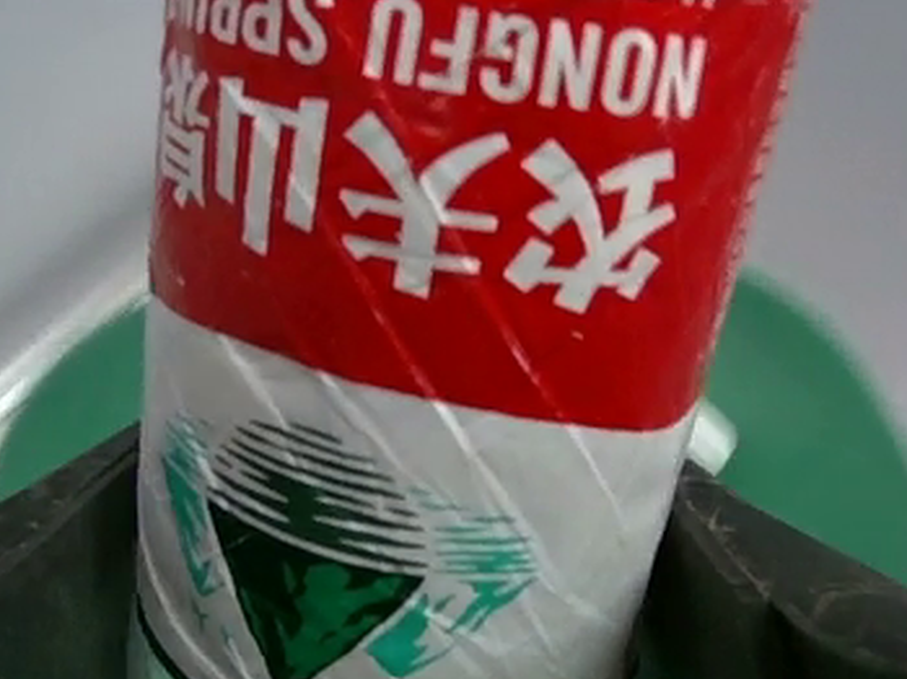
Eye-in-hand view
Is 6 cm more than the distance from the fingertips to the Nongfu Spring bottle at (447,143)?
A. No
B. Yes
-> A.
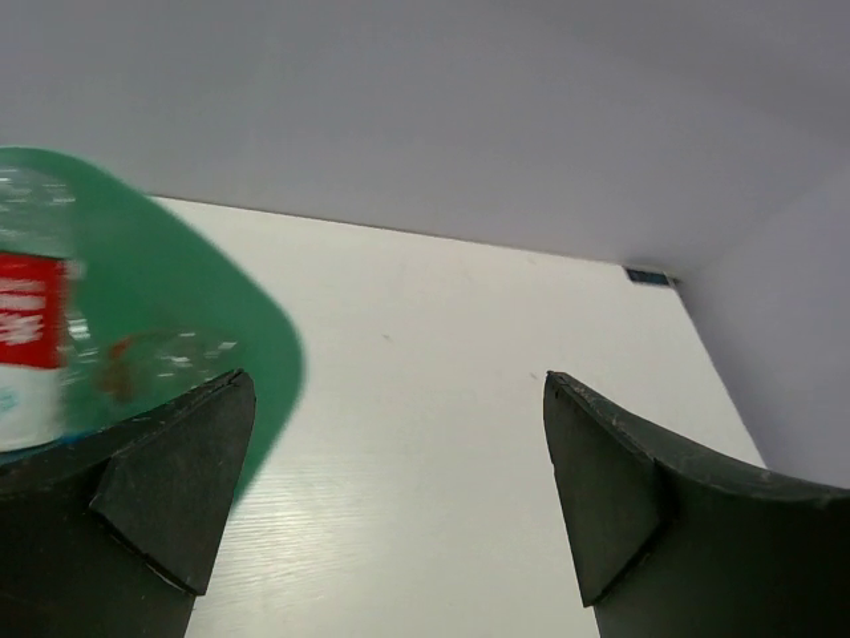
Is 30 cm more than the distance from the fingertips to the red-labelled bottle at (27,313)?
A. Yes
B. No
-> A.
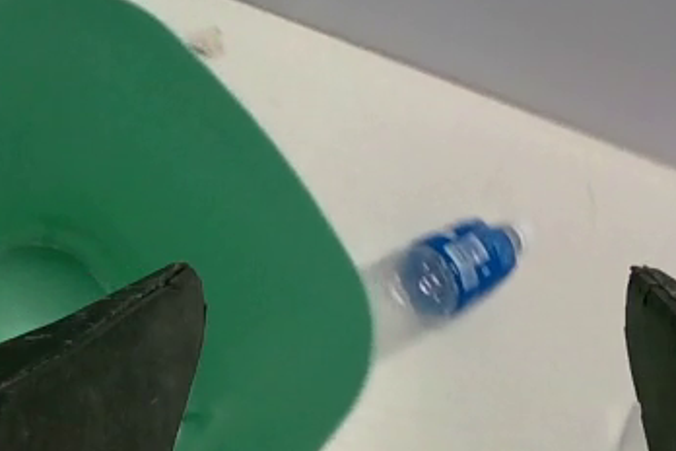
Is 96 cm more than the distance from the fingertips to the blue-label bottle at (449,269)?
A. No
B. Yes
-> B.
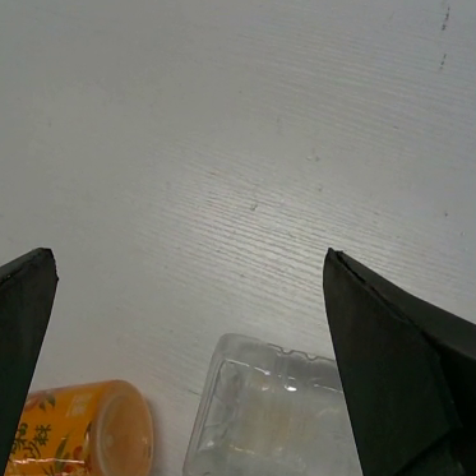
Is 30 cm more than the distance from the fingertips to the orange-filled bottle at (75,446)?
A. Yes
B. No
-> A.
